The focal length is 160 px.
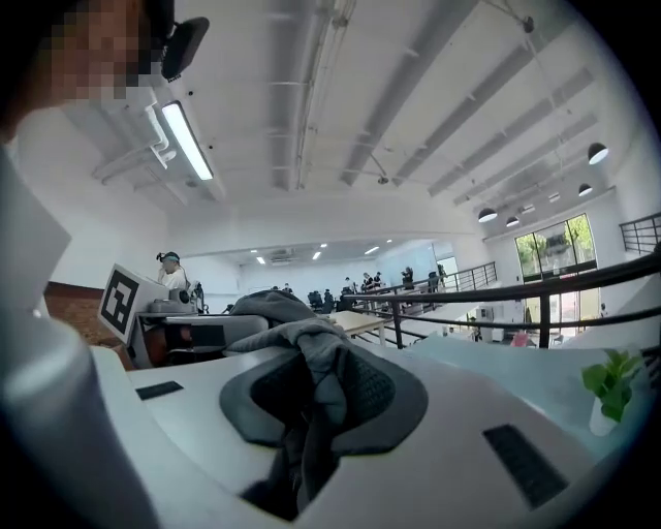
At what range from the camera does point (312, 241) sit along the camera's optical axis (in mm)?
3109

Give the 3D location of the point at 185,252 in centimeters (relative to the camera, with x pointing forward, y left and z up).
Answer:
(246.9, 288.5, 19.1)

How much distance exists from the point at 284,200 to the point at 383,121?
241.4 centimetres

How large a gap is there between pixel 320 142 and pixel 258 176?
135.7cm

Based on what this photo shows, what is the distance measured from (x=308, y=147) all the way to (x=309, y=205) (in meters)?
1.257

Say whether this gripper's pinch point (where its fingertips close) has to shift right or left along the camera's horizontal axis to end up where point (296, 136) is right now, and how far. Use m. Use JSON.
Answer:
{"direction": "left", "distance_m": 0.467}

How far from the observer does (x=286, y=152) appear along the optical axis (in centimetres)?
230.8

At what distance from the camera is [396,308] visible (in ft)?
5.474

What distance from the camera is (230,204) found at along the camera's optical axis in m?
2.857

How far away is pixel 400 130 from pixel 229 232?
3.808 meters

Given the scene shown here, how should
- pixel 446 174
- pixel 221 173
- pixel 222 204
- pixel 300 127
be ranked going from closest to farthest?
pixel 300 127 < pixel 221 173 < pixel 222 204 < pixel 446 174

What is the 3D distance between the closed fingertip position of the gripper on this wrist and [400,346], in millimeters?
1908

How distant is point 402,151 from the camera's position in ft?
9.057

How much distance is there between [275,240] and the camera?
2.936 meters

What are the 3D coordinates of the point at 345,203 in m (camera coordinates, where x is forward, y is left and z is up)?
(3.499, -0.383, 1.385)

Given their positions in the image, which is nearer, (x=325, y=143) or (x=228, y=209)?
(x=325, y=143)

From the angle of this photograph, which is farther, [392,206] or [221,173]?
[392,206]

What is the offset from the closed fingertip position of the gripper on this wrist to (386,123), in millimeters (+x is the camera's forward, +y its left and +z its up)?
(1823, -936, 2288)

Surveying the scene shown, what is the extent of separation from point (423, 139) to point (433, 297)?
3276 mm

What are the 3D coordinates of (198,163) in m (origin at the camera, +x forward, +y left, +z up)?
(1.410, 1.628, 1.231)

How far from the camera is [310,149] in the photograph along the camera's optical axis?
2.220 metres

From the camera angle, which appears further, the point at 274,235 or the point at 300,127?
the point at 274,235

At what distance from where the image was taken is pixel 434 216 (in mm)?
4202

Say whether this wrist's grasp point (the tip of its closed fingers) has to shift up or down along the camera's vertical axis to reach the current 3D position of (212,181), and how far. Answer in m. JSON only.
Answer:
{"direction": "up", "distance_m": 1.477}

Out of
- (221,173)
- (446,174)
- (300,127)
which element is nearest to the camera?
(300,127)

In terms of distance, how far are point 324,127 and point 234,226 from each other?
2.448 metres

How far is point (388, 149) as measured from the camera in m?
2.257
